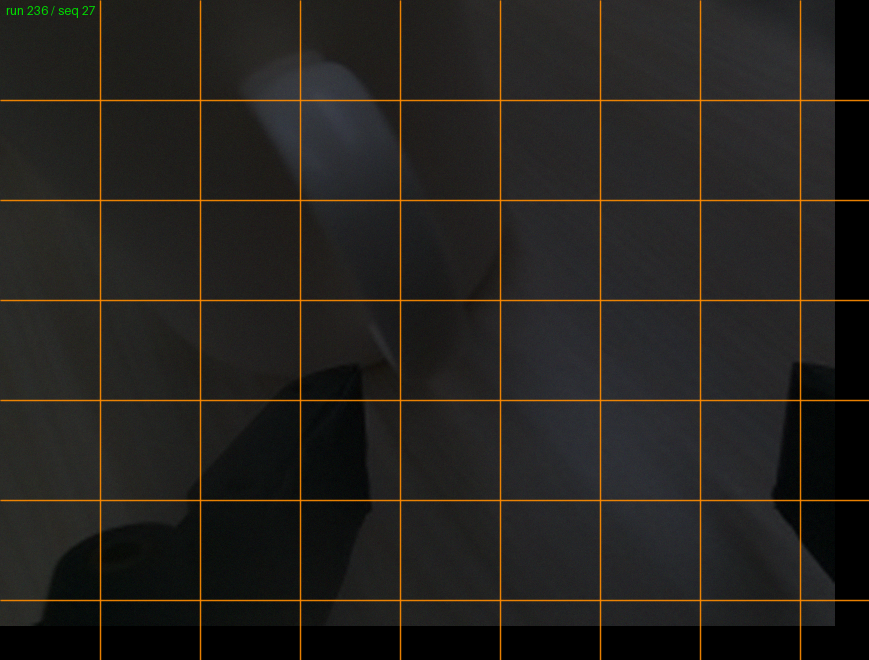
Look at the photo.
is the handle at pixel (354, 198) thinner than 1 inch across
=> yes
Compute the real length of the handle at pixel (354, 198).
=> 1.7 inches
